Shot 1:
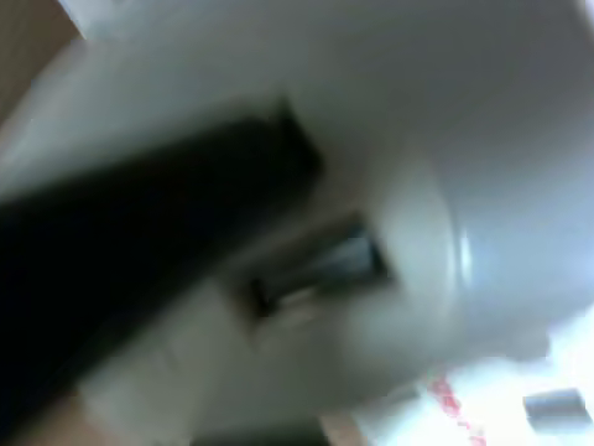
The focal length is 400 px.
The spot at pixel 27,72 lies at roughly 100mm from the camera.
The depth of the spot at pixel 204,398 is 60mm.
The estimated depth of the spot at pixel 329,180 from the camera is 61mm.
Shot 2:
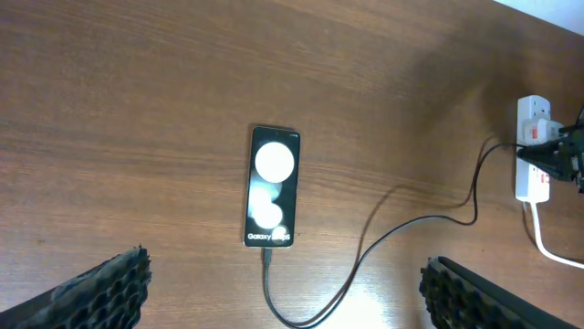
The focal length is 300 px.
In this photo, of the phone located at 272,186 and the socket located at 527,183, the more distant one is the socket.
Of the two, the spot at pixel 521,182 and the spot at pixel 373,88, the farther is the spot at pixel 521,182.
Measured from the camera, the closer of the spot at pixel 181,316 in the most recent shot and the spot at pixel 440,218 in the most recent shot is the spot at pixel 181,316 in the most recent shot.
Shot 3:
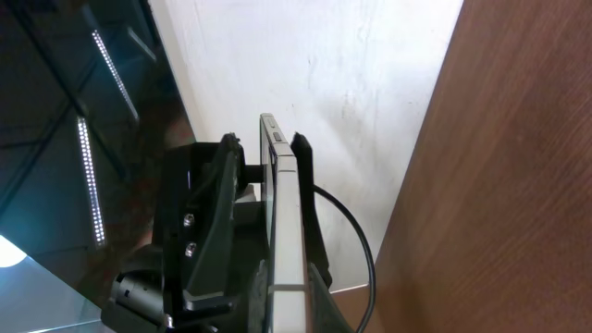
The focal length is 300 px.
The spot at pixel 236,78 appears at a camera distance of 402mm.
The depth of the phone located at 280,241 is 84mm.
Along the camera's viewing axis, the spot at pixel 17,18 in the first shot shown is 95mm out.
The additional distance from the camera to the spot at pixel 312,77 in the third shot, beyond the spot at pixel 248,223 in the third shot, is 221mm.
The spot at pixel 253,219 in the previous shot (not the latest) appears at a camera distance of 404mm.
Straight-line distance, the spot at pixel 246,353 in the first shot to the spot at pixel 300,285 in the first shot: 13mm.
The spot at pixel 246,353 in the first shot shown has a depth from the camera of 60mm.
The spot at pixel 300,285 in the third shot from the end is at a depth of 61mm.
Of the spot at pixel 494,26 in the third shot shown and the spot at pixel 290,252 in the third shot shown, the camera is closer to the spot at pixel 290,252 in the third shot shown.
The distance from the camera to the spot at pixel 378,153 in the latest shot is 554mm.
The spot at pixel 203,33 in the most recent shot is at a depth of 356mm.
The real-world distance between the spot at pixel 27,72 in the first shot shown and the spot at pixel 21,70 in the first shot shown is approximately 2mm.
